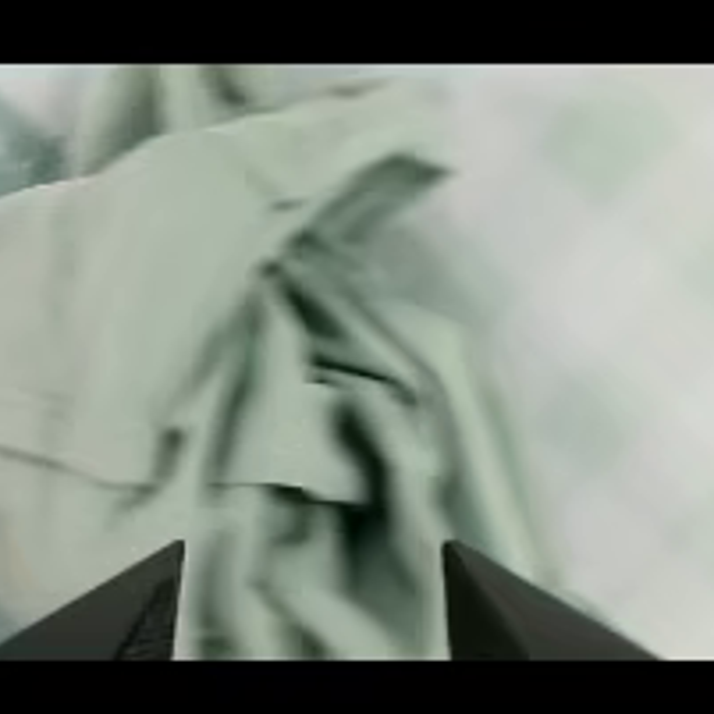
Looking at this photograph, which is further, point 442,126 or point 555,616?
point 442,126

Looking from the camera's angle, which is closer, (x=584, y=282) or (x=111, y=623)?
(x=111, y=623)

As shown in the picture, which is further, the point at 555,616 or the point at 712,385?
the point at 712,385

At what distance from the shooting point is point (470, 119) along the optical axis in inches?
12.60

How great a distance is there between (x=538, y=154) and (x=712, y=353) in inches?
4.08

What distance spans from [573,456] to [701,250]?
0.306 feet

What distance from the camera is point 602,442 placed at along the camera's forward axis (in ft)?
1.12

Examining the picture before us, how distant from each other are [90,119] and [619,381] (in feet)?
0.77

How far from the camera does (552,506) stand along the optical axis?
0.34m

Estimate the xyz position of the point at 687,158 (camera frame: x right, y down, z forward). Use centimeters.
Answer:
(12.2, -7.4, 31.7)

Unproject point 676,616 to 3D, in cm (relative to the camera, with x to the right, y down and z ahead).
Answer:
(13.5, 11.0, 34.9)

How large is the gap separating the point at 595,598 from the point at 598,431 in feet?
0.24

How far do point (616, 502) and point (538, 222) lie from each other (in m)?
0.12

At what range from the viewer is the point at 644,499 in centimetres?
34.3

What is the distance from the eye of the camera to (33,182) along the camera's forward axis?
0.33 metres

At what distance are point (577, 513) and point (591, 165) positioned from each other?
5.53 inches

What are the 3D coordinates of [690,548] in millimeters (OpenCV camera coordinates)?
(139, 80, 345)

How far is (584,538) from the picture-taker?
347 mm

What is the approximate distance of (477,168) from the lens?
12.75 inches

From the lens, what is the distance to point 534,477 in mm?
344

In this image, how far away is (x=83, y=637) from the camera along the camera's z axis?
5.23 inches
